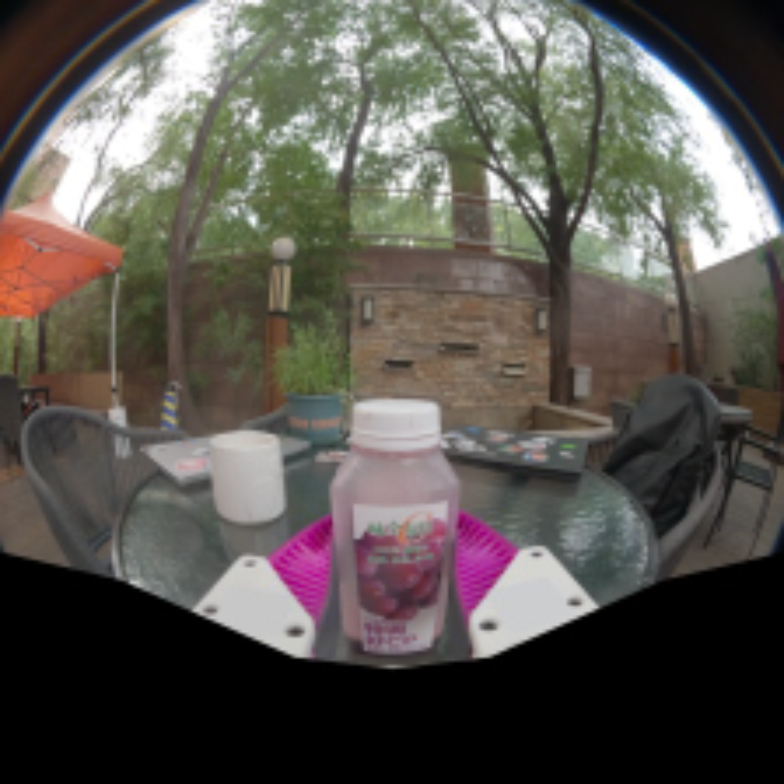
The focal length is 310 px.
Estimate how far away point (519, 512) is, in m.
0.348
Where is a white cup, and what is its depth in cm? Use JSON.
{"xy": [246, 467], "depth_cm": 30.1}
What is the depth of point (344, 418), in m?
0.737
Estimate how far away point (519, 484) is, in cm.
45.0
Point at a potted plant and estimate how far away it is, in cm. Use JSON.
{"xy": [313, 372], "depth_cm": 67.7}
